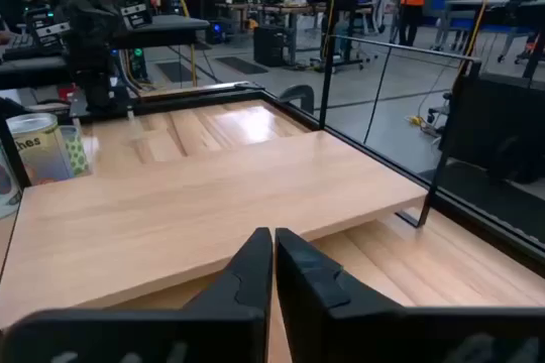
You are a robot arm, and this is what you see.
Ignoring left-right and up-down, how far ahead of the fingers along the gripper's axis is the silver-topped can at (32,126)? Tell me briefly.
Estimated 29.4 cm.
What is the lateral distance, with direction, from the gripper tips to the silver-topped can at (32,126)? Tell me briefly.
26.5 cm left, approximately.
